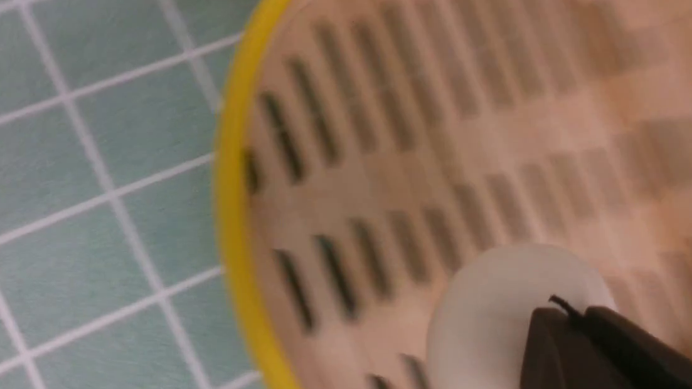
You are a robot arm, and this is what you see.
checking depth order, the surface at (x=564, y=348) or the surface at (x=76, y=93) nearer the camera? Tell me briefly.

the surface at (x=564, y=348)

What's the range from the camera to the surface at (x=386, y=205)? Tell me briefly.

That's 19.8cm.

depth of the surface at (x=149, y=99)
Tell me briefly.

21.5cm, roughly.

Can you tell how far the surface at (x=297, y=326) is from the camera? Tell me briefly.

Somewhere near 18.3cm.

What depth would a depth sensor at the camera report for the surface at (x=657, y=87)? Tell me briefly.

The surface at (x=657, y=87) sits about 22.9cm away.

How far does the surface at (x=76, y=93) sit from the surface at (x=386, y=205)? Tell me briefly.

It comes to 12.1cm.

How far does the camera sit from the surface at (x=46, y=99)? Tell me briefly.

Depth: 20.8cm.

